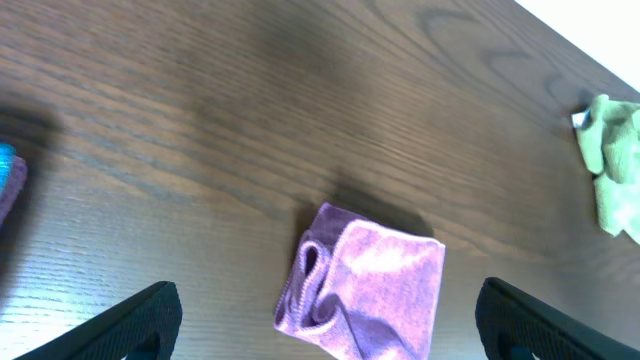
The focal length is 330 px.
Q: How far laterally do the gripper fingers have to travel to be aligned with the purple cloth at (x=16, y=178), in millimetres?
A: 169mm left
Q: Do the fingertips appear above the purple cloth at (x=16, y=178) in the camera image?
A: no
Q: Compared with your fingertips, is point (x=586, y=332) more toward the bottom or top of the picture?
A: bottom
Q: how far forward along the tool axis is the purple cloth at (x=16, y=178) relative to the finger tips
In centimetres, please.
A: ~9.0cm
